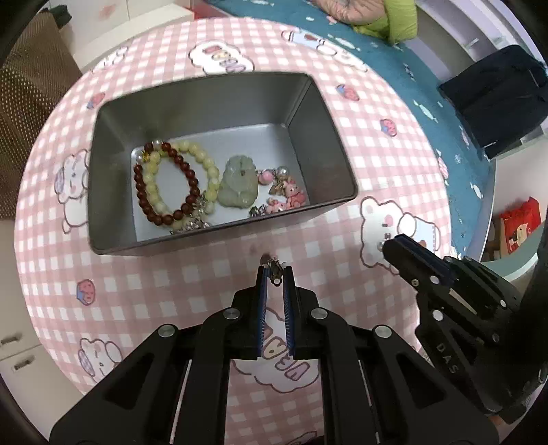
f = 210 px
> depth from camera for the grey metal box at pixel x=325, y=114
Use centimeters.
From where the picture was taken, the grey metal box at pixel x=325, y=114 is about 11.6 cm away.
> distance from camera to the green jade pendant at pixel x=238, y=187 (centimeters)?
The distance between the lens and the green jade pendant at pixel x=238, y=187 is 15.4 cm.
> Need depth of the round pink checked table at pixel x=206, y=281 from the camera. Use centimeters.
Seen from the camera, the round pink checked table at pixel x=206, y=281 lies at a depth of 14.4 cm.
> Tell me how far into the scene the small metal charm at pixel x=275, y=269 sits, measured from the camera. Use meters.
From where the picture was taken, the small metal charm at pixel x=275, y=269 is about 0.130 m away.
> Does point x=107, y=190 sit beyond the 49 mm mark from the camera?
Yes
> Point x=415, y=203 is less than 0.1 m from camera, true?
No
